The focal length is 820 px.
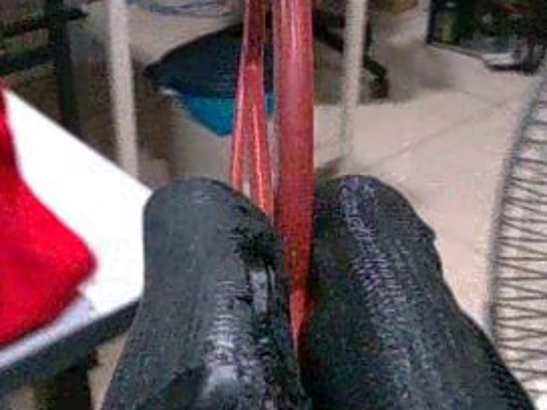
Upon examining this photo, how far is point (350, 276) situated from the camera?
0.247 ft

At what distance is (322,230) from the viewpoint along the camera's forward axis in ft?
0.272

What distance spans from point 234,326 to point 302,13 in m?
0.035

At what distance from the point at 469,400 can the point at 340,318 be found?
1.3 cm

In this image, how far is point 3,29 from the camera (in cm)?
113.4

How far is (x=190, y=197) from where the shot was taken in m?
0.080

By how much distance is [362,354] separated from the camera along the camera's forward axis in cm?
6.8

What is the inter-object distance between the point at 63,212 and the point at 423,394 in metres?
0.352

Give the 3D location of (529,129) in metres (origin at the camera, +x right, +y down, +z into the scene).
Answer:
(0.123, -0.037, 0.399)

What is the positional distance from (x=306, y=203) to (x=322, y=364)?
17mm

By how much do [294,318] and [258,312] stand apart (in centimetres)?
1.2

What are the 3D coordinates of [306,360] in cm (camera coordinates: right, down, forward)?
(0.3, 1.4, 7.3)

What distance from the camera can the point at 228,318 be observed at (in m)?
0.065

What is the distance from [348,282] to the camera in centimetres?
7.4

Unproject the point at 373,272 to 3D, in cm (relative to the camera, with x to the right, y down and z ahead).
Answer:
(0.9, 0.6, 7.4)

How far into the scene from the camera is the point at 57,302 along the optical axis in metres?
0.330

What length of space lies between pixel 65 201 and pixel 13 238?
0.243 feet

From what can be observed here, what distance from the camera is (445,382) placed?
0.065m
